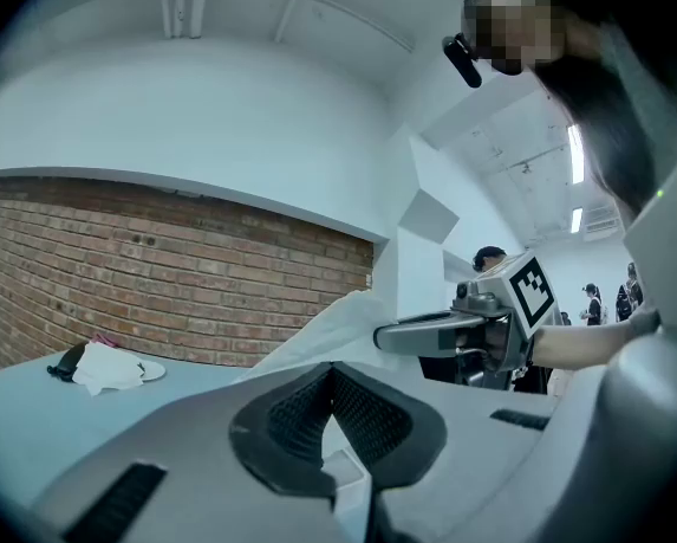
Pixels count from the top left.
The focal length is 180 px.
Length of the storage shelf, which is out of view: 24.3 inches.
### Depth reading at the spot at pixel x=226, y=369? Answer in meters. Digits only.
0.549

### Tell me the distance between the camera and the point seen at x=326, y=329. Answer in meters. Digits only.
0.158

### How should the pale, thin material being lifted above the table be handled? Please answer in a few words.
Grip an edge and lift gently.

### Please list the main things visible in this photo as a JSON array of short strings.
["gripper jaws", "brick wall", "white wall", "table surface", "white cloth-like material", "black-and-white square marker", "people", "ceiling lights"]

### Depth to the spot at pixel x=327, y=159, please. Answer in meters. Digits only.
0.812

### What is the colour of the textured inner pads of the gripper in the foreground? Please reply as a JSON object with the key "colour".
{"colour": "black"}

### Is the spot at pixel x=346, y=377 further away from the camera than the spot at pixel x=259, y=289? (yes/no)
No.

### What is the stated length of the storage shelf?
The stated length of the storage shelf is 24.3 inches.

